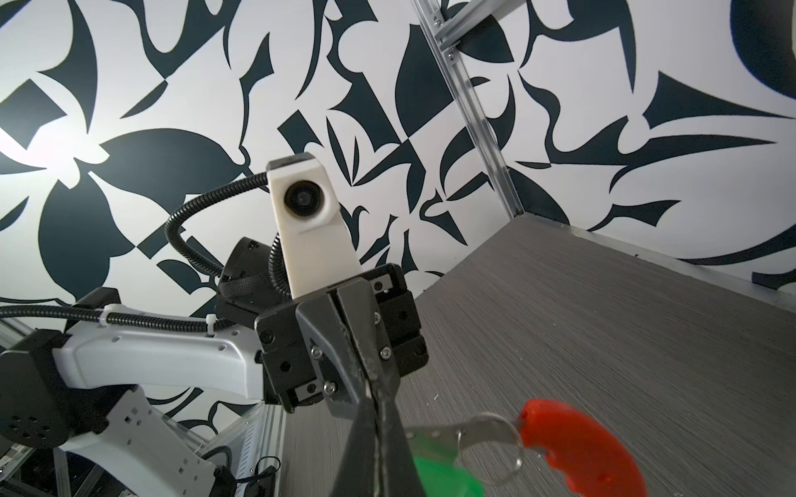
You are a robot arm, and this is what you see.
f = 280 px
how far is the red plastic grip away from the gripper tips
[meters] Tell me briefly.
Close to 0.075 m.
